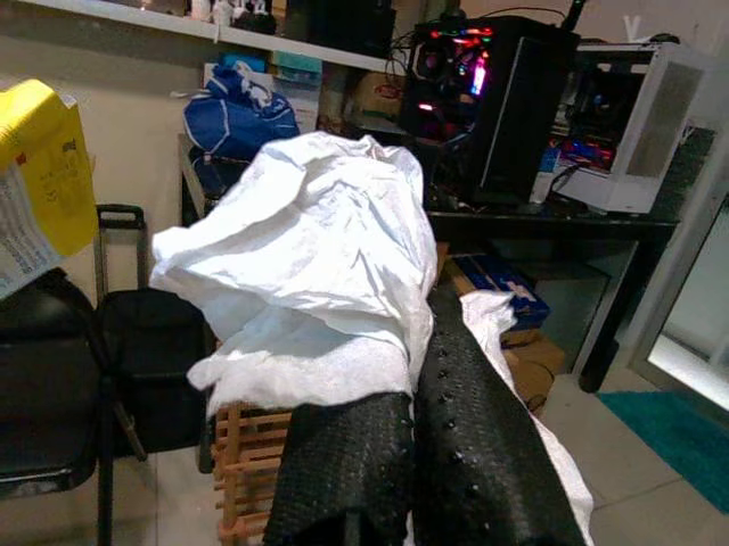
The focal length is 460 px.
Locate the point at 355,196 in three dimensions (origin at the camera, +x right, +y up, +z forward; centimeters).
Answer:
(-0.2, 1.4, 9.5)

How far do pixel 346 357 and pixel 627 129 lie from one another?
1.366 metres

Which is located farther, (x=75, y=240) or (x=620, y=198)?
(x=620, y=198)

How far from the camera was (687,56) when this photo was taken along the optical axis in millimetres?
1120

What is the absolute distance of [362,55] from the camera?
1.287 m

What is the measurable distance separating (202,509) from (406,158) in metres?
1.080

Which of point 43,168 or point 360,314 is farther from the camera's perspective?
point 43,168

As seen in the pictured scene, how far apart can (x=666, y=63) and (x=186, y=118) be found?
3.879ft

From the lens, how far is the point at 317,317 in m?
0.069

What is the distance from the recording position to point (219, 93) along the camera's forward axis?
3.736 feet

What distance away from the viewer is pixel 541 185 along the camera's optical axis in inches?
49.39

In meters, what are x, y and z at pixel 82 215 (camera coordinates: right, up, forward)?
(-0.188, 0.034, 0.306)

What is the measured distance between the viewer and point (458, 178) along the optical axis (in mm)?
1073

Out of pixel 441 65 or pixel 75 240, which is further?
pixel 441 65

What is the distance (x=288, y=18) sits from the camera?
1269 mm

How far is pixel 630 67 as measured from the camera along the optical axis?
1321 mm

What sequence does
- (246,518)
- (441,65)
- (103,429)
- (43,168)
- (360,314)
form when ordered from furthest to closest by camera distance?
(441,65), (246,518), (103,429), (43,168), (360,314)

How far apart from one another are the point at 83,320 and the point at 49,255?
36.9cm

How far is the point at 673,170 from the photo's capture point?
1.334m

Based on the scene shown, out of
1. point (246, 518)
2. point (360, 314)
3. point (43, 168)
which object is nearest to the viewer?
point (360, 314)

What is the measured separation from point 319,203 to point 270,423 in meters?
0.927

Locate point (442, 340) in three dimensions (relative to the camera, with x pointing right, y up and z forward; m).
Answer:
(0.012, -0.012, 0.072)

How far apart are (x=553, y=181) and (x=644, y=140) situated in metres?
0.251
